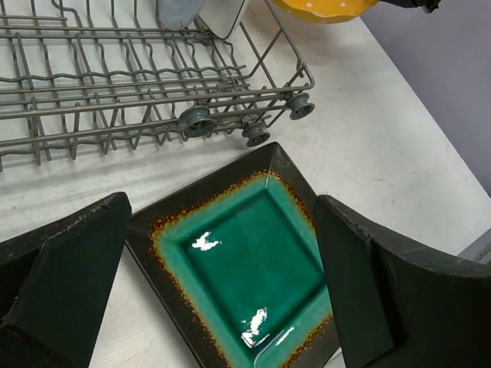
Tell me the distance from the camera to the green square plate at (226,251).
about 0.331 m
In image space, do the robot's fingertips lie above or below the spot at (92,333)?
above
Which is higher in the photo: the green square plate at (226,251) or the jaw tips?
the jaw tips
